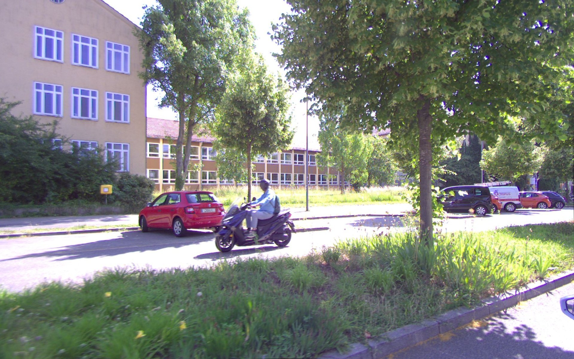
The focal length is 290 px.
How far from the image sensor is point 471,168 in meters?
43.4

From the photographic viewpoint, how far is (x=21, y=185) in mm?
14212

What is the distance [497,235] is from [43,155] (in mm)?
20671

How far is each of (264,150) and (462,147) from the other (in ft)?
154

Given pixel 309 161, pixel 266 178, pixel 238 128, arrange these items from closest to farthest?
pixel 238 128 → pixel 266 178 → pixel 309 161

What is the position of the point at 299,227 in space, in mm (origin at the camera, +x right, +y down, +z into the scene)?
(252, 1146, 7597)

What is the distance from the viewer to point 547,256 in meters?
5.02

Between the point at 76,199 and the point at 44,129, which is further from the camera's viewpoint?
the point at 44,129

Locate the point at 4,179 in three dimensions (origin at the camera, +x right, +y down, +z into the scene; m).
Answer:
(-13.56, -0.09, 14.04)

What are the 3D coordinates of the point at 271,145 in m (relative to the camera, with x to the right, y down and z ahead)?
(-0.75, -1.44, 12.05)

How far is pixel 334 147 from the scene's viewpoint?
113 ft

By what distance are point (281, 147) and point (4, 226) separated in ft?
36.3

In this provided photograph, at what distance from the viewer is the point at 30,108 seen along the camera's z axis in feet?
63.2

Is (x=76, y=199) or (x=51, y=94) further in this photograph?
(x=51, y=94)

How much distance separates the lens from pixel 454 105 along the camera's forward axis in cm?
411

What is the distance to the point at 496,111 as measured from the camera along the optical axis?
4001 mm

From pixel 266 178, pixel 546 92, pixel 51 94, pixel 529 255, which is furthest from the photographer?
pixel 266 178

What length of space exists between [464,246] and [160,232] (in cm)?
965

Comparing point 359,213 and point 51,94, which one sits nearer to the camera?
point 359,213

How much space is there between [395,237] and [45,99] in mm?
24024

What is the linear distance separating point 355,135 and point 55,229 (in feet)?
37.2

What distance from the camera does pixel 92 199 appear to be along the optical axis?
52.6ft

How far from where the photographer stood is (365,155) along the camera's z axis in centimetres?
3846
